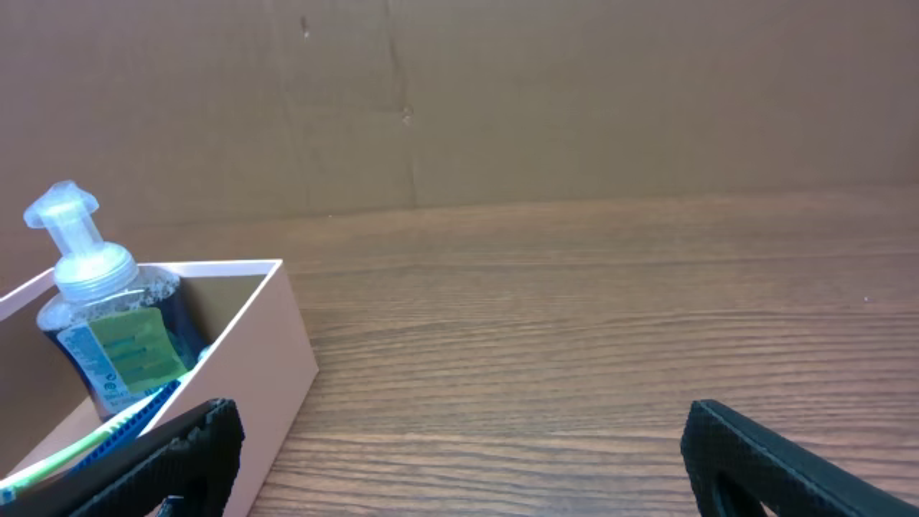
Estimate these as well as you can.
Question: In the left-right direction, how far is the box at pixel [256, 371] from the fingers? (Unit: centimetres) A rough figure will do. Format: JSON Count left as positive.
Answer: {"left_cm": 12}

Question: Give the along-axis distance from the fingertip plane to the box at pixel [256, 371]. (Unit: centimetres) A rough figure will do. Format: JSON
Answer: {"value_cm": 16}

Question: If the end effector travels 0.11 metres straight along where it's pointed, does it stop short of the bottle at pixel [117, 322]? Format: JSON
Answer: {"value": true}

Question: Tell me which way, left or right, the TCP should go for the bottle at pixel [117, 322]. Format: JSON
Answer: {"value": "left"}

